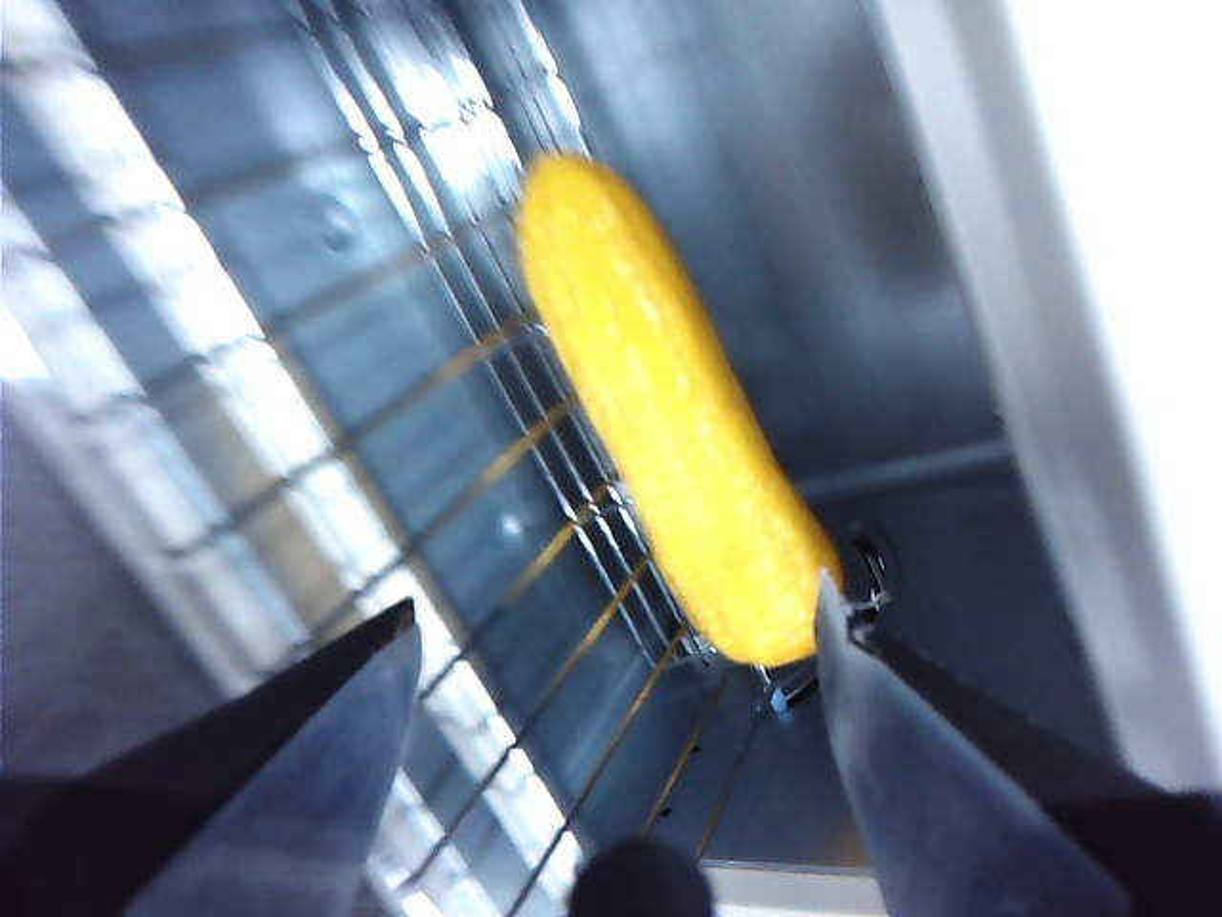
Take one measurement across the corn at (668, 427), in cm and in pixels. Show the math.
Physical span ~ 3.6 cm
Edges: (611, 458), (741, 389)
Span in the image = sqrt((741 - 611)**2 + (458 - 389)**2) = 147 px
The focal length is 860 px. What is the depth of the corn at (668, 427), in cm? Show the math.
Distance from the camera = focal length * physical span / span in the image = 860 * 3.6 / 147 = 21.1 cm
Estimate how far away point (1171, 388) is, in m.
0.120
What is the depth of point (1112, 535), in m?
0.125
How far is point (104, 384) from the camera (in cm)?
19.7
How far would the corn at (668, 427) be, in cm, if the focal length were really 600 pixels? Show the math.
Distance from the camera = focal length * physical span / span in the image = 600 * 3.6 / 147 = 14.7 cm
